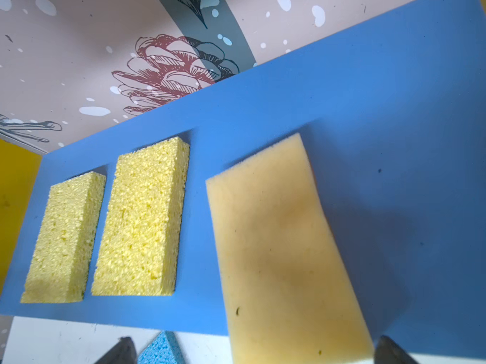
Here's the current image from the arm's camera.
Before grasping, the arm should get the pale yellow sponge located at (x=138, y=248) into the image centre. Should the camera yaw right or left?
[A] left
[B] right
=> [A] left
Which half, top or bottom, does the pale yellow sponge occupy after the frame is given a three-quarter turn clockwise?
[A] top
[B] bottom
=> [B] bottom
